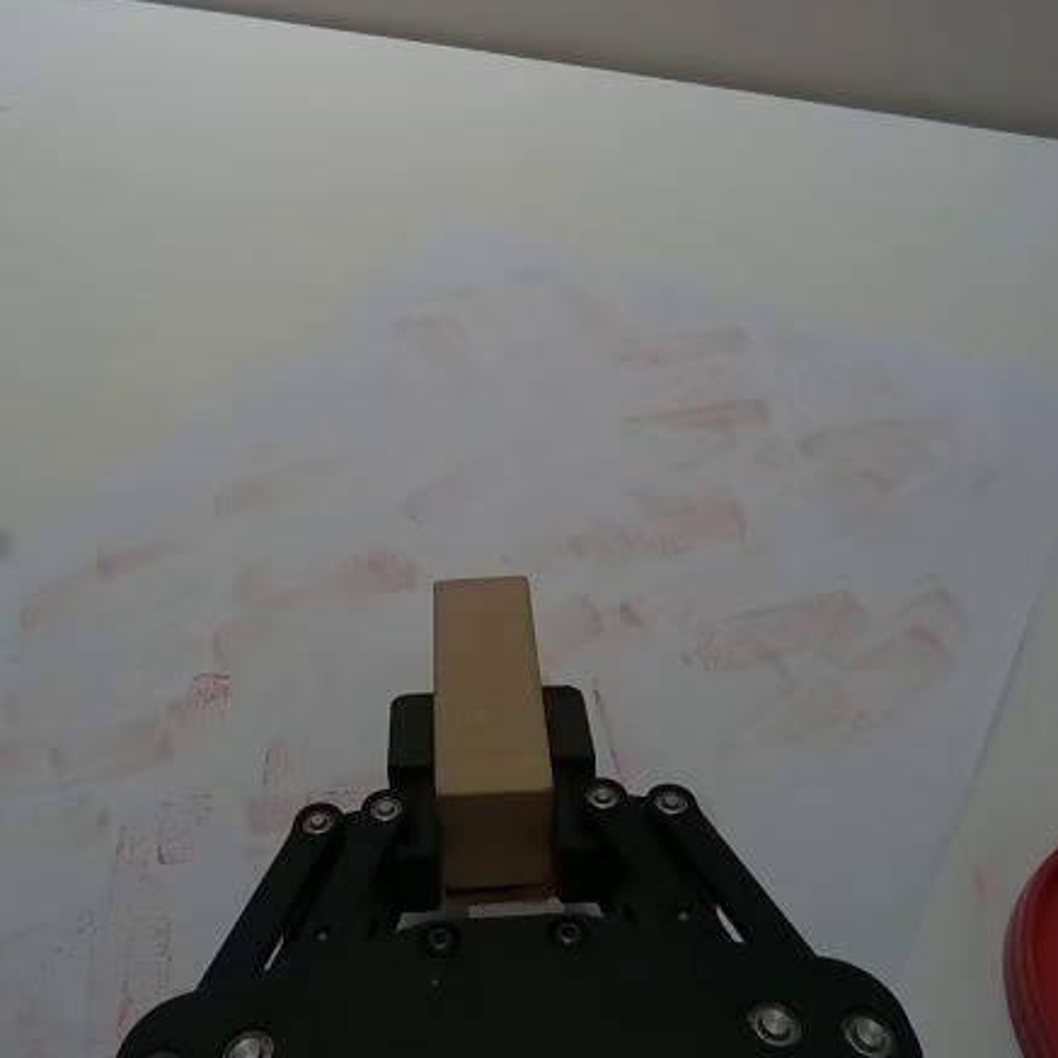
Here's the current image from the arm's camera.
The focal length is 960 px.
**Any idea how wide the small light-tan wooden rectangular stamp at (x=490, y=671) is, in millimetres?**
It measures about 19 millimetres.

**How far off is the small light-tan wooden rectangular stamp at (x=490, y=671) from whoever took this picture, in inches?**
About 6.4 inches.

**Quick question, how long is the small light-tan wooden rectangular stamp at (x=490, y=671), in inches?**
2.1 inches or so.

